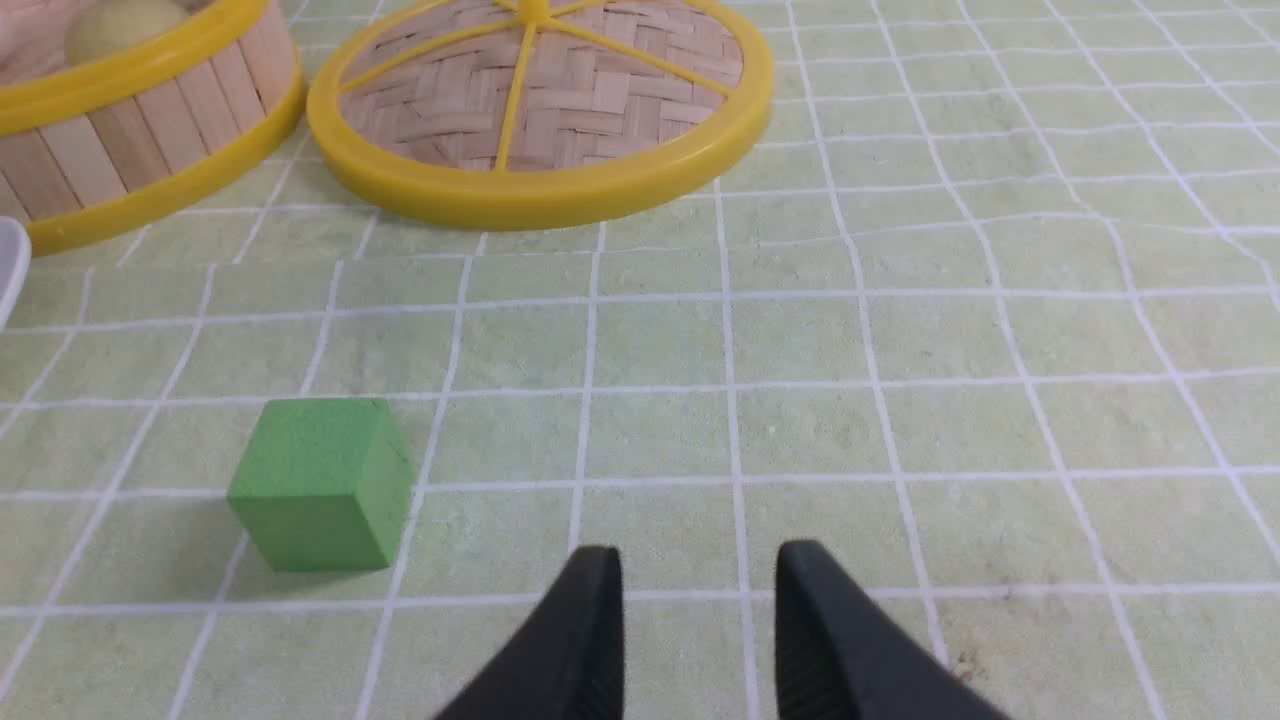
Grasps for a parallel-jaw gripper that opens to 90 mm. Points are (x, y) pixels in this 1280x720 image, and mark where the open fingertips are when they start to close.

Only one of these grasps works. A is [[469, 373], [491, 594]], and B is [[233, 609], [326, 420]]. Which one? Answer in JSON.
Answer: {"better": "B", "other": "misses"}

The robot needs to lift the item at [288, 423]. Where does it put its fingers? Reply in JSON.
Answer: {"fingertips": [[257, 616], [424, 421]]}

